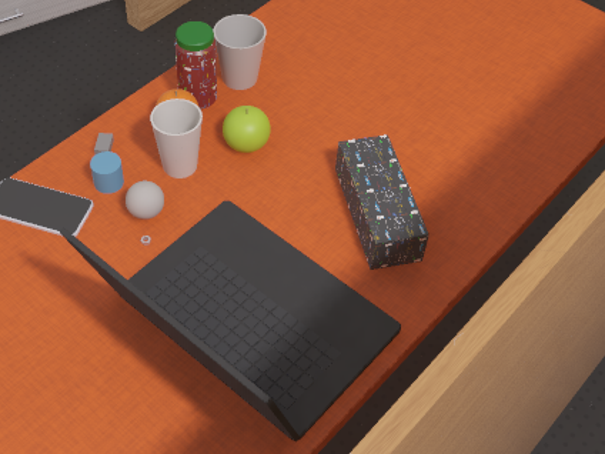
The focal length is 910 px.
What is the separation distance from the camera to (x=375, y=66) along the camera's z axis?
62.94 inches

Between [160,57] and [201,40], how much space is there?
124.0 cm

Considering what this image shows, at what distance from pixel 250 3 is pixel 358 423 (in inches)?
55.67

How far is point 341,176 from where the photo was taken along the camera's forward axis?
4.617 feet

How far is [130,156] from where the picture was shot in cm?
143.8

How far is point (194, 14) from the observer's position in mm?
2725

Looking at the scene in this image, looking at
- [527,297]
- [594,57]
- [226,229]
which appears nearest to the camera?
[527,297]

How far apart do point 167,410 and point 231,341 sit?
0.125 m

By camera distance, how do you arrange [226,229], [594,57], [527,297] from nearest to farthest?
[527,297] → [226,229] → [594,57]

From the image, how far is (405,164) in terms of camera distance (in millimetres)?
1458

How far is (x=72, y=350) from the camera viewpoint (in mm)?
1217

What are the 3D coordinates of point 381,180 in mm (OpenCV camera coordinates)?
(117, -69, 1347)

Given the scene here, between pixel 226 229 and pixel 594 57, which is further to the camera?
pixel 594 57

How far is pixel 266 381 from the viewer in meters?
1.191

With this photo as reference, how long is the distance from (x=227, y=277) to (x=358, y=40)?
0.579m

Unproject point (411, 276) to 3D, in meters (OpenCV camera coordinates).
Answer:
(0.158, 0.071, 1.324)

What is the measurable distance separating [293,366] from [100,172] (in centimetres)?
42.2

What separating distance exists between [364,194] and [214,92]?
34.1 centimetres

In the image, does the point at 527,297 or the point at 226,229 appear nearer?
the point at 527,297

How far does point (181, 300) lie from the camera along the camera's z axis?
1.261 meters

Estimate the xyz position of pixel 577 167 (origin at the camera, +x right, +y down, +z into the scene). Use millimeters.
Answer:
(442, -96, 1476)

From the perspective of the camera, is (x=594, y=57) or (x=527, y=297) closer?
(x=527, y=297)

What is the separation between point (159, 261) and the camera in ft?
4.264
